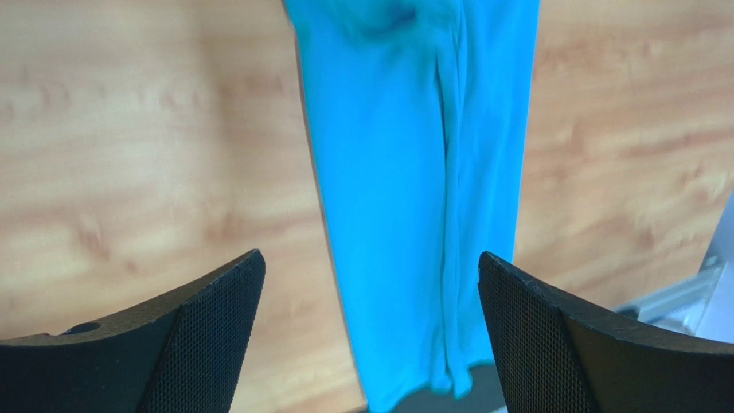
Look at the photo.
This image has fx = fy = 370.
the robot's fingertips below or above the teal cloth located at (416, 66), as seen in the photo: below
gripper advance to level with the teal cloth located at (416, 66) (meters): 0.191
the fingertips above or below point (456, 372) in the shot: above
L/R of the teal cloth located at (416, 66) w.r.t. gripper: right
